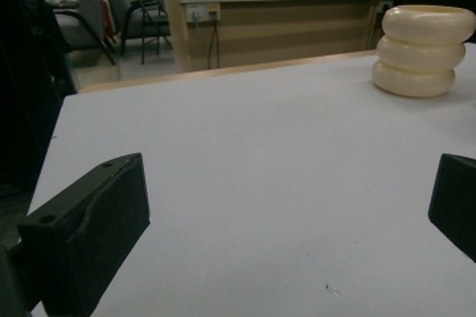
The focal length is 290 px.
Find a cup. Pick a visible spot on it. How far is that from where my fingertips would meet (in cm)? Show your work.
Where the fingertips would meet: pixel (283, 163), depth ≈ 11.2 cm
Cup: pixel (427, 29), depth ≈ 32.2 cm
Forward = object depth − fingertip depth = 32.2 − 11.2 = 21.0 cm
Right of the fingertips ≈ 18.2 cm
Down from the fingertips ≈ -14.8 cm
Total distance = √(forward² + right² + down²) = √(21.0² + 18.2² + (-14.8)²) = 31.5 cm
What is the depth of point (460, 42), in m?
0.338
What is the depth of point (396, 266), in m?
0.162
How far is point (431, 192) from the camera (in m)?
0.215
